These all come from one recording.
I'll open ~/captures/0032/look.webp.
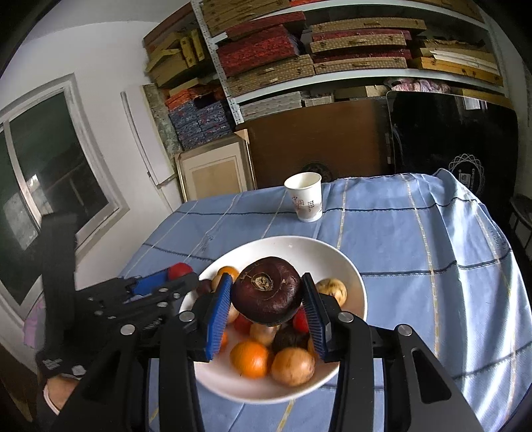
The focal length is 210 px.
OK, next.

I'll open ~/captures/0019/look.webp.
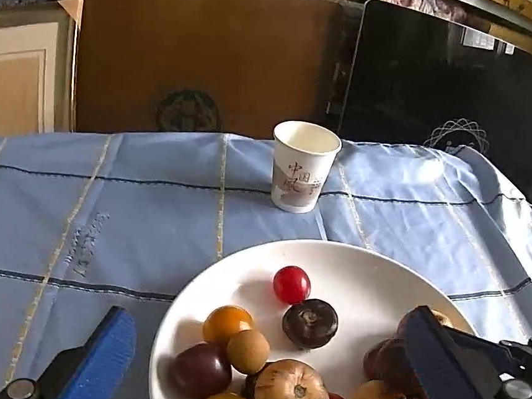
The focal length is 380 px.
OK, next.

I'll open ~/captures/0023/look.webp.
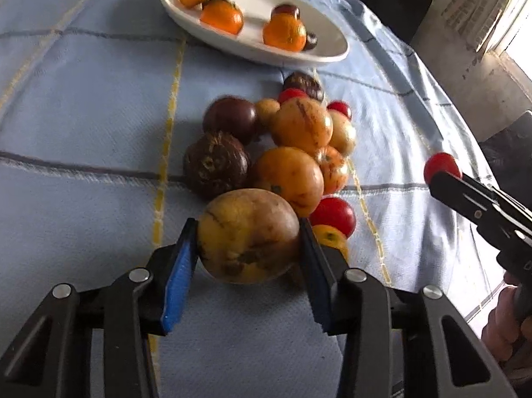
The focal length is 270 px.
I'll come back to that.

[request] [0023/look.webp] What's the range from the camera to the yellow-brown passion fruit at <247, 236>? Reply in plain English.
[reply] In camera coordinates, the yellow-brown passion fruit at <247, 236> has a depth of 4.2 inches.
